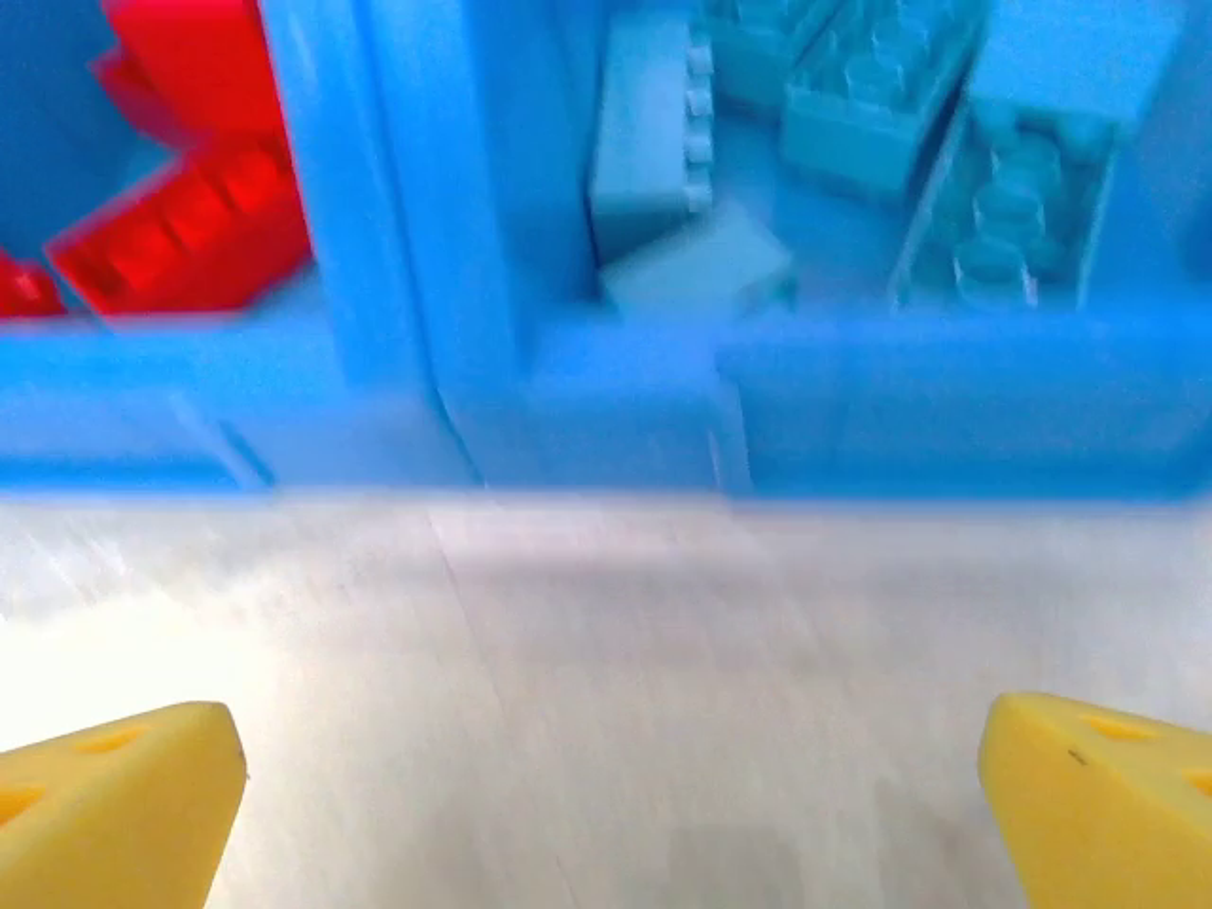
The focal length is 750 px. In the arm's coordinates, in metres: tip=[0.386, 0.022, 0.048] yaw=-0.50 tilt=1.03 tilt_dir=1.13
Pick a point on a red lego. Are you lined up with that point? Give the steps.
Red lego: at (213, 231)
Going straight down, the gripper lands at: (632, 786)
Gap right in the image ≈ -0.090 m
Gap up in the image ≈ 0.113 m
Image right, in the arm's axes = (cos(yaw), sin(yaw)) = (cos(-0.50), sin(-0.50)) = (0.878, -0.479)
Image up, in the arm's axes = (-sin(yaw), cos(yaw)) = (0.479, 0.878)
Move = gap right * image right + gap up * image up = -0.090 * (0.878, -0.479) + 0.113 * (0.479, 0.878) = (-0.025, 0.142) m
Target = tip + move = (0.386, 0.022) + (-0.025, 0.142) = (0.361, 0.164) m
Length of the move = sqrt((-0.025)^2 + 0.142^2) = 0.144 m
Lined up (within 0.02 m)? 0.144 >= 0.02, so no
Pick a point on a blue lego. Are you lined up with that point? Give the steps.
Blue lego: at (650, 180)
Going straight down, the gripper lands at: (632, 786)
Gap right in the image ≈ 0.010 m
Gap up in the image ≈ 0.108 m
Image right, in the arm's axes = (cos(yaw), sin(yaw)) = (cos(-0.50), sin(-0.50)) = (0.878, -0.479)
Image up, in the arm's axes = (-sin(yaw), cos(yaw)) = (0.479, 0.878)
Move = gap right * image right + gap up * image up = 0.010 * (0.878, -0.479) + 0.108 * (0.479, 0.878) = (0.061, 0.090) m
Target = tip + move = (0.386, 0.022) + (0.061, 0.090) = (0.447, 0.112) m
Length of the move = sqrt(0.061^2 + 0.090^2) = 0.109 m
Lined up (within 0.02 m)? 0.109 >= 0.02, so no
